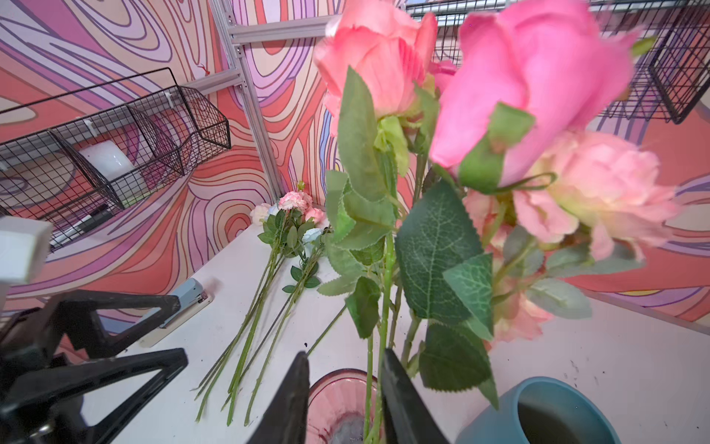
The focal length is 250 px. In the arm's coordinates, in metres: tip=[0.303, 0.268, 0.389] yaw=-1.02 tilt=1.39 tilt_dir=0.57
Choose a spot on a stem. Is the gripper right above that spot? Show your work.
Stem: pixel (314, 347)
Spot straight below the gripper: below the picture
Offset right in the picture: about -0.095 m
Offset up in the picture: about 0.203 m
Picture right, in the arm's axes = (cos(yaw), sin(yaw)) = (cos(-1.02), sin(-1.02)) = (0.523, -0.852)
Picture up, in the arm's axes = (-sin(yaw), cos(yaw)) = (0.852, 0.523)
Move = offset right * picture right + offset up * picture up = -0.095 * (0.523, -0.852) + 0.203 * (0.852, 0.523) = (0.123, 0.187) m
New position = tip + move = (0.303, 0.268) + (0.123, 0.187) = (0.426, 0.455) m
Distance to move = sqrt(0.123^2 + 0.187^2) = 0.224 m
Lined up (within 0.02 m)? 0.224 >= 0.02, so no
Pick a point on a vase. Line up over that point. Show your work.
Vase: pixel (545, 412)
Spot straight below the gripper: below the picture
Offset right in the picture: about 0.174 m
Offset up in the picture: about 0.043 m
Picture right, in the arm's axes = (cos(yaw), sin(yaw)) = (cos(-1.02), sin(-1.02)) = (0.523, -0.852)
Picture up, in the arm's axes = (-sin(yaw), cos(yaw)) = (0.852, 0.523)
Move = offset right * picture right + offset up * picture up = 0.174 * (0.523, -0.852) + 0.043 * (0.852, 0.523) = (0.128, -0.126) m
New position = tip + move = (0.303, 0.268) + (0.128, -0.126) = (0.431, 0.142) m
Distance to move = sqrt(0.128^2 + (-0.126)^2) = 0.180 m
Lined up before moving (within 0.02 m)? 0.180 >= 0.02, so no
